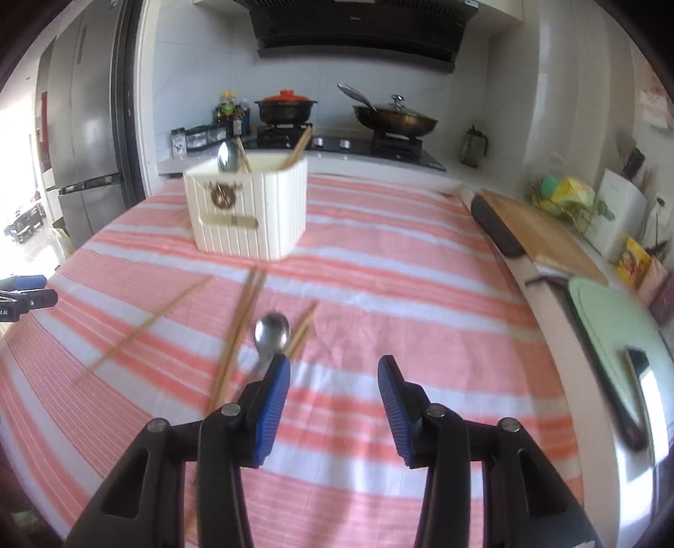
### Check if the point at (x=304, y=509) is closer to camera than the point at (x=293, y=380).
Yes

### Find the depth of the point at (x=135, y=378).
About 19.1 cm.

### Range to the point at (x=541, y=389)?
It's 20.5 cm away.

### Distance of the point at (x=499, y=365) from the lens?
I'd say 23.4 cm.

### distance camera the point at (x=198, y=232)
It's 34.1 cm away.

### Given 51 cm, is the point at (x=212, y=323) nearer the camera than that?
Yes

